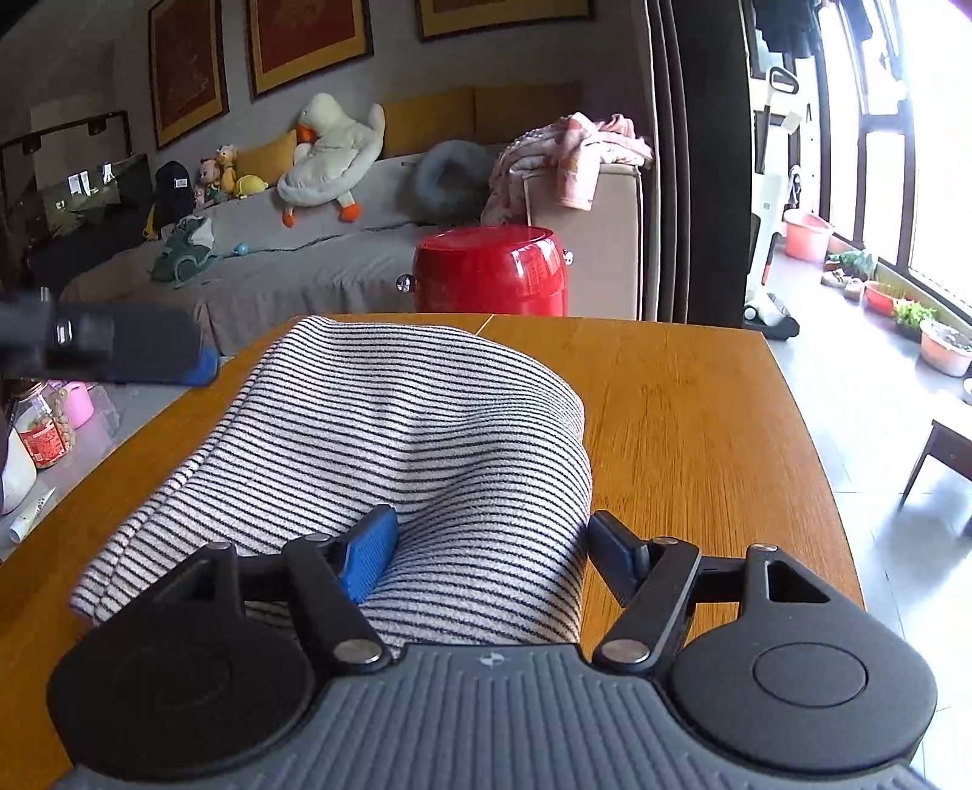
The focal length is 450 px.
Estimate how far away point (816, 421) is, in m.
1.118
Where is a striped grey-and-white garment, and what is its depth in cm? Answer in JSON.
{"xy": [366, 442], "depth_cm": 15.5}
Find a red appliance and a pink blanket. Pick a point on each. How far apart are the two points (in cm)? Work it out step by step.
Red appliance: at (491, 267), depth ≈ 64.8 cm
Pink blanket: at (575, 143), depth ≈ 77.1 cm
Difference in the image plane ≈ 35.8 cm
Depth difference = 77.1 − 64.8 = 12.3 cm
Total distance = √(difference in the image plane² + depth difference²) = √(35.8² + 12.3²) = 37.9 cm
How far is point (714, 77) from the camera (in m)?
0.926
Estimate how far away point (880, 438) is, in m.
1.002
